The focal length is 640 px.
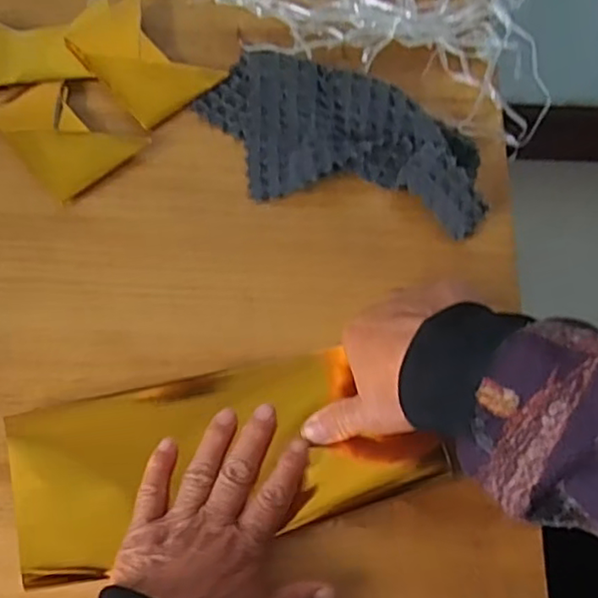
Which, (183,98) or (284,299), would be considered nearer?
(284,299)

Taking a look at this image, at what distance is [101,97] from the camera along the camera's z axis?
1.554 ft

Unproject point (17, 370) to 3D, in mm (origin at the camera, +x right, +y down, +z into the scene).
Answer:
(-176, 45, 389)

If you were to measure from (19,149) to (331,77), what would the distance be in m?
0.23

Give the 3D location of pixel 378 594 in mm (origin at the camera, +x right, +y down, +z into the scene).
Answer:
(44, 165, 346)

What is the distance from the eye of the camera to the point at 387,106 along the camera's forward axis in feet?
1.54

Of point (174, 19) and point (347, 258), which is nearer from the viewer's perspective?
point (347, 258)

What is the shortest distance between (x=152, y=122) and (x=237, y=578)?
319 millimetres

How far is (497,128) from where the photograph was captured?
1.622 ft

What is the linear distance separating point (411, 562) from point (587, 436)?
0.15 m

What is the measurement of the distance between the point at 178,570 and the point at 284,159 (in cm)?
28.2

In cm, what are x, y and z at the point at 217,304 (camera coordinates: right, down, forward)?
(-5.4, 0.5, 41.8)

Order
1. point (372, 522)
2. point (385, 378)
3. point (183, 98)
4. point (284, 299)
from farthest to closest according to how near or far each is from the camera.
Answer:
point (183, 98) → point (284, 299) → point (372, 522) → point (385, 378)

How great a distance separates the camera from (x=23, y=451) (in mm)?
358

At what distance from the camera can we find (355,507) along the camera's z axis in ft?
1.23

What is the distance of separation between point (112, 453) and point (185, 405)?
53 millimetres

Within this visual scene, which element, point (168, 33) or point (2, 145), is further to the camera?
point (168, 33)

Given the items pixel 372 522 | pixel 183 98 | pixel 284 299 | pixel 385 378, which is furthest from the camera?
pixel 183 98

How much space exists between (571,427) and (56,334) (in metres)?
0.30

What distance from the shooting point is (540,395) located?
260 millimetres

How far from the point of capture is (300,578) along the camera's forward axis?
1.114ft

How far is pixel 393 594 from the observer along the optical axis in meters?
0.35

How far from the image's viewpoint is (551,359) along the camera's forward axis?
0.869 feet
